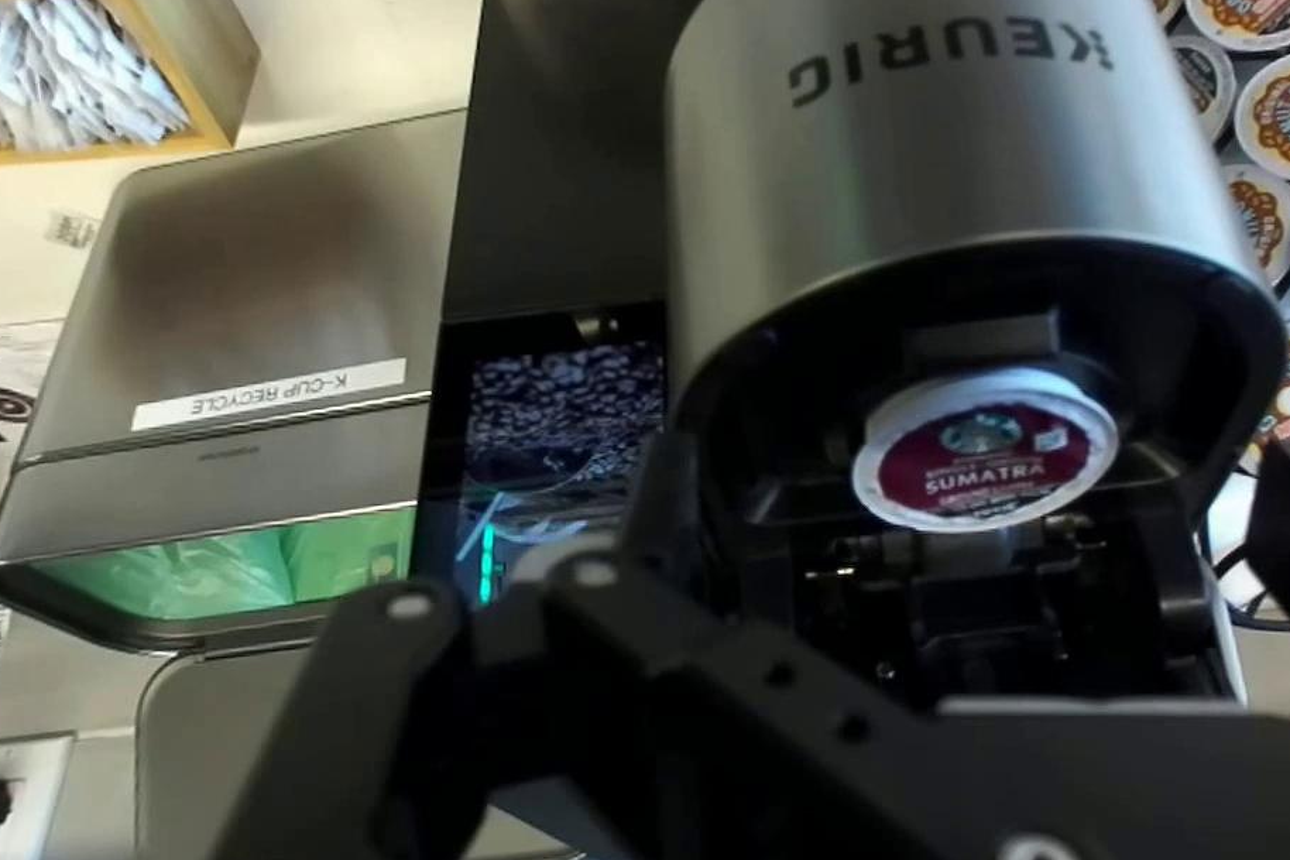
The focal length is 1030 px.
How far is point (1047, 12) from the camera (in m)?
0.187
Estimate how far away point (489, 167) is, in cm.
34.5
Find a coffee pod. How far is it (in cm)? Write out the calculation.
Pixel: (991, 445)
Opposite edges: (852, 472), (1116, 430)
Size in the image = √((1116 - 852)² + (472 - 430)²) = 267 px
True size ≈ 5.0 cm
Distance = focal length · true size / size in the image = 1030 · 5.0 / 267 = 19.3 cm
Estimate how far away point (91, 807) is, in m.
0.603
